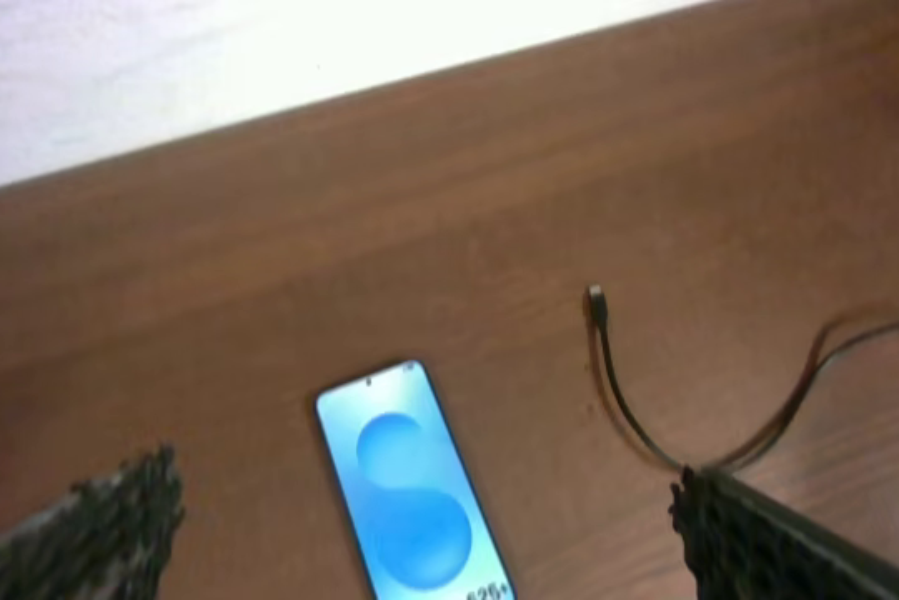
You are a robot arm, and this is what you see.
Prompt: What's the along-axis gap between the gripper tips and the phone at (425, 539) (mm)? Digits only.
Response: 153

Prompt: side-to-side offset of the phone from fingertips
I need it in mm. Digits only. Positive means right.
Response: -8

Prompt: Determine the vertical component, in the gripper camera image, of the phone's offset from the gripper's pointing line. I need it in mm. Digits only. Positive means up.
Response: -194

